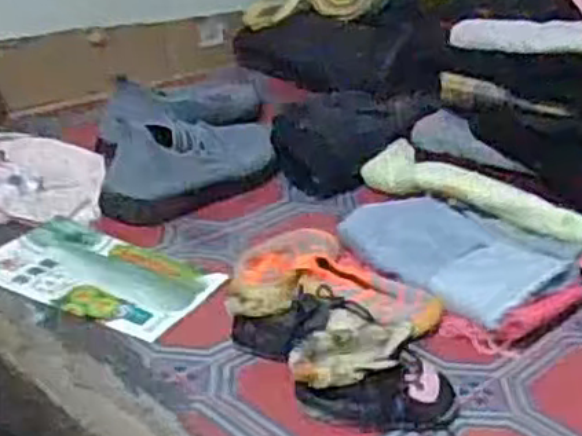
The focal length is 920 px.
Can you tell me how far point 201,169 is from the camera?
3.331ft

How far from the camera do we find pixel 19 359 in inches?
29.64

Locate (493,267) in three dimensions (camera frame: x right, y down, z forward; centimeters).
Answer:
(18.7, 4.6, 84.4)

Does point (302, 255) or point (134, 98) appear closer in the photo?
point (302, 255)

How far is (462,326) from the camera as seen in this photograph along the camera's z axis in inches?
31.47

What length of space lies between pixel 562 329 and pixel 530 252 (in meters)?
0.087

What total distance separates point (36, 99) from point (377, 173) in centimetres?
48.6

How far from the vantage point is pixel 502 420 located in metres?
0.698

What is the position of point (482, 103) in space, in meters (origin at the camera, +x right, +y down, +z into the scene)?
(0.209, -0.125, 0.992)

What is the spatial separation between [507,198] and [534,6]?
652mm

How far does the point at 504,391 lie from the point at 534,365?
50 millimetres

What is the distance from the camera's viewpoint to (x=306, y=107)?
111.5 centimetres

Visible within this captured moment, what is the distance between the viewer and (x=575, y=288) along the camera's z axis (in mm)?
851

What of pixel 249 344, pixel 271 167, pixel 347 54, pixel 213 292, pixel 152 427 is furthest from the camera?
pixel 347 54

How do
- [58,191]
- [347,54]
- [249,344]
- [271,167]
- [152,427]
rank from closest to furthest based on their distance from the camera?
[152,427]
[249,344]
[58,191]
[271,167]
[347,54]

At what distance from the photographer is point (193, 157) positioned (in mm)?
1016

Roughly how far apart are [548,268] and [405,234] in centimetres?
14.0

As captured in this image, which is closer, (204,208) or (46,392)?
(46,392)

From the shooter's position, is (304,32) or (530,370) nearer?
(530,370)

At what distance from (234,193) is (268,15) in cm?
46.2

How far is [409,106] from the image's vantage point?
114.1 cm

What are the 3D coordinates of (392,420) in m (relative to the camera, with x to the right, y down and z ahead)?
(0.073, 0.145, 0.660)

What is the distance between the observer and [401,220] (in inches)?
36.05
